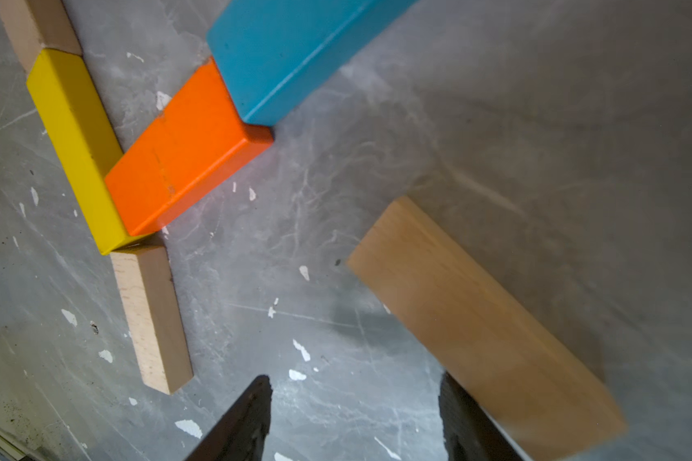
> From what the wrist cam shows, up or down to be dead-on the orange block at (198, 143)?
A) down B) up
B) up
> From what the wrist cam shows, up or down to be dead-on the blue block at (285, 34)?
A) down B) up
B) up
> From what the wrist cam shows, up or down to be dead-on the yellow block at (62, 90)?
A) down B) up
B) up
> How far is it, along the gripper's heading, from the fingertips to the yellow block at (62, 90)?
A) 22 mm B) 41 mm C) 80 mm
C) 80 mm
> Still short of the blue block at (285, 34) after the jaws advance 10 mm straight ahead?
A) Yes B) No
A) Yes
